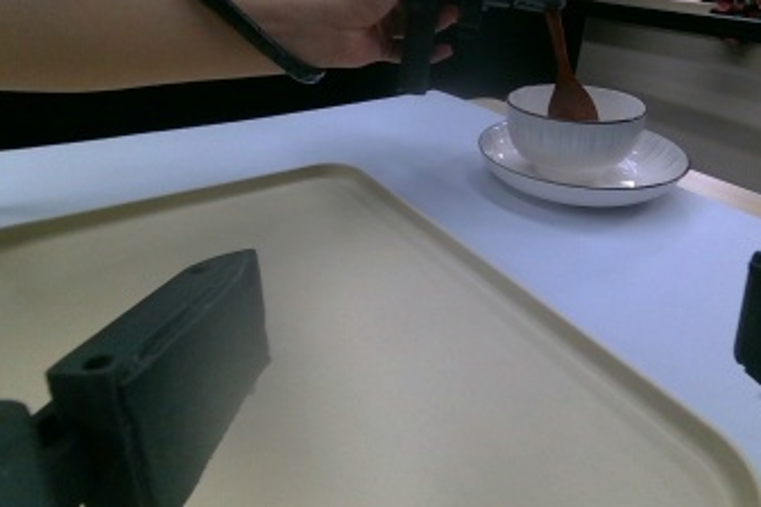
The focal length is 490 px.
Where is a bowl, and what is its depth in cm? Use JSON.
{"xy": [571, 150], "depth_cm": 37.6}
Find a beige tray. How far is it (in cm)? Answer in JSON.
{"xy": [438, 399], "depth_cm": 22.3}
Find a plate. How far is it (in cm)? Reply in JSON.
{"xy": [633, 188], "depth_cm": 36.4}
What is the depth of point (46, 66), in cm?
28.4
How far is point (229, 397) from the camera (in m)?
0.074
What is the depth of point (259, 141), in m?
0.514
